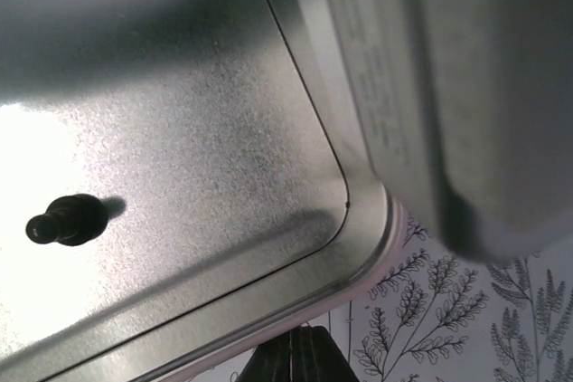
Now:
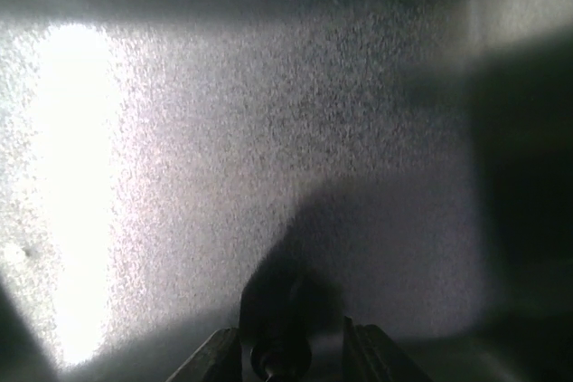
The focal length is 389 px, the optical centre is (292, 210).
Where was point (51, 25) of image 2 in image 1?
out of view
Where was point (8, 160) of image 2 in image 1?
out of view
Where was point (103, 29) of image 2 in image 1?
out of view
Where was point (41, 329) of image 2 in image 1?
out of view
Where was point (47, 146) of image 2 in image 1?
out of view
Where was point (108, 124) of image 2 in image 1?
out of view
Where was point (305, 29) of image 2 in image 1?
out of view
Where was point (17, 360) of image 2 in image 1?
out of view
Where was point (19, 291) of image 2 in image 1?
out of view
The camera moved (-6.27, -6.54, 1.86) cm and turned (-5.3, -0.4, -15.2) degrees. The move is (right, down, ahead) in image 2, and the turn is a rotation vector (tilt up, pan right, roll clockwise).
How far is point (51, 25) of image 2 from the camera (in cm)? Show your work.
Match in image 1: out of view, so can't triangulate
Estimated depth ≈ 8.9 cm
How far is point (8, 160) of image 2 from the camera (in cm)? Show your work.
Match in image 1: out of view, so can't triangulate
Estimated depth ≈ 9.5 cm
